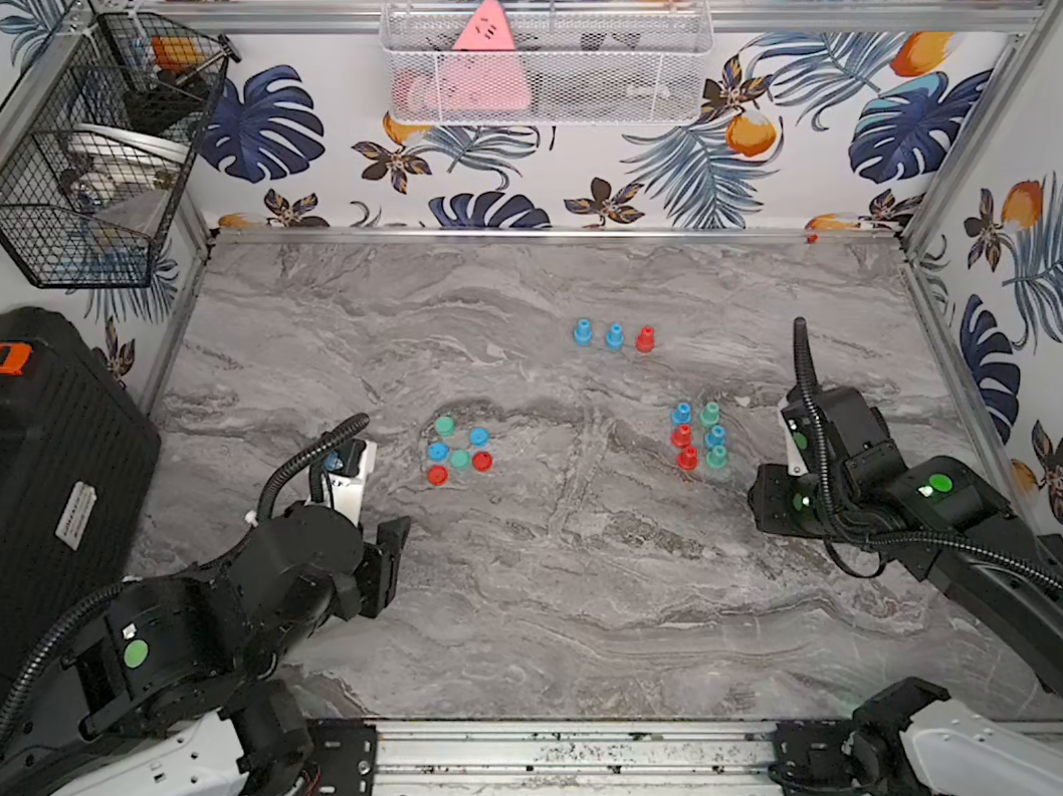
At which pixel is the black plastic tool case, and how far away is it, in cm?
(43, 471), 74.2 cm
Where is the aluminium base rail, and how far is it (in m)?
(429, 768), 0.772 m
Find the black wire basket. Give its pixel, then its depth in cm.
(84, 178), 84.4 cm
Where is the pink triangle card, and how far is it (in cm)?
(484, 68), 93.0 cm
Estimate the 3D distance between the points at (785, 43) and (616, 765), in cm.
89.6
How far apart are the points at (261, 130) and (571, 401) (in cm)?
61.5
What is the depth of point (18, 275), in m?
0.783
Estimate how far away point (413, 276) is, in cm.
120.2
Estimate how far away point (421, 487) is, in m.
0.962
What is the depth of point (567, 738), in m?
0.788
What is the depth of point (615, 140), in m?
1.135
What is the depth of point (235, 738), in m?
0.645
